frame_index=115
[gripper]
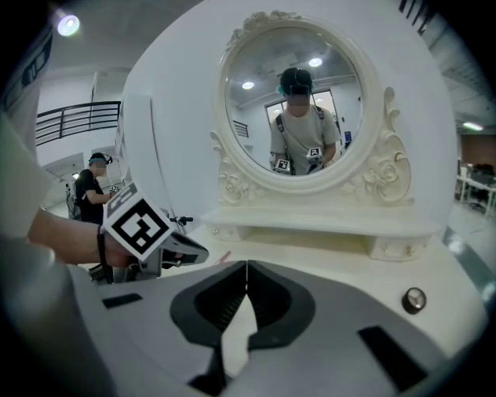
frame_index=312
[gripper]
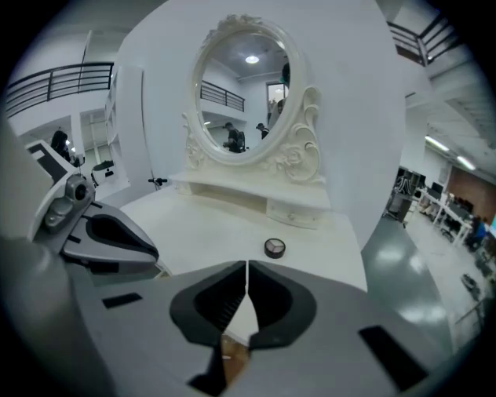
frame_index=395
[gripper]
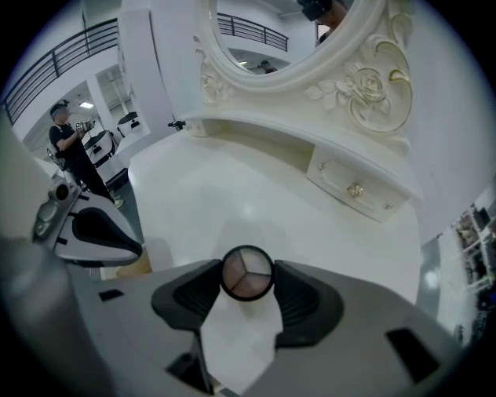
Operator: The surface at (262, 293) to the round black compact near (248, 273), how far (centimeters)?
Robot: 2.1
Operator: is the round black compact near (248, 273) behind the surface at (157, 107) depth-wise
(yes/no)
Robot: No
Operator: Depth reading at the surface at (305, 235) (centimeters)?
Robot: 14.5
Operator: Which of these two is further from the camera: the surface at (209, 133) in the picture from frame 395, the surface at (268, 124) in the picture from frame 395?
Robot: surface at (209, 133) in the picture from frame 395
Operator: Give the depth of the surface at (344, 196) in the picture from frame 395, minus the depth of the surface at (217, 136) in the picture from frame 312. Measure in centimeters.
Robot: -35.9
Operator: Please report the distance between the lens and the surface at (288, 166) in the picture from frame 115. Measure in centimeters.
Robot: 36.6
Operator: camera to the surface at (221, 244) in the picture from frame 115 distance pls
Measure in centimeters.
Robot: 40.7
